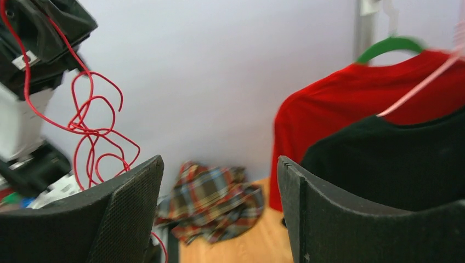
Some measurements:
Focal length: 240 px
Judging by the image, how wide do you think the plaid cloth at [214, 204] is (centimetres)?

20.3 centimetres

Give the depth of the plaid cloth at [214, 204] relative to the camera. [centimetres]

66.0 centimetres

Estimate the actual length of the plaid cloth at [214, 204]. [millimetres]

320 millimetres

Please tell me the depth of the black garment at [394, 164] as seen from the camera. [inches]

14.3 inches

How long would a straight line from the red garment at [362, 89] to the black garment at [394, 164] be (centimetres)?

14.5 centimetres

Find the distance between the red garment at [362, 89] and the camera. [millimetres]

429 millimetres

